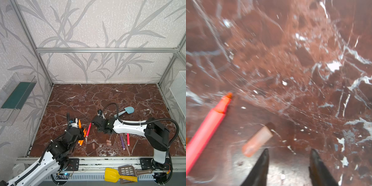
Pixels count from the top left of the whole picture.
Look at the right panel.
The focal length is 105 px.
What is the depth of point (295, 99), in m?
0.15
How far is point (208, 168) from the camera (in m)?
0.13
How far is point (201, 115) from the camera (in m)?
0.14
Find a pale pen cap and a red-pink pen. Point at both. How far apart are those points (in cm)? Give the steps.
Pale pen cap: pixel (257, 143), depth ≈ 13.3 cm
Red-pink pen: pixel (204, 136), depth ≈ 12.5 cm
Gap in the image plane ≈ 6.2 cm
Depth gap = 13.3 - 12.5 = 0.8 cm
Distance = √(gap in the image plane² + depth gap²) = √(6.2² + 0.8²) = 6.3 cm
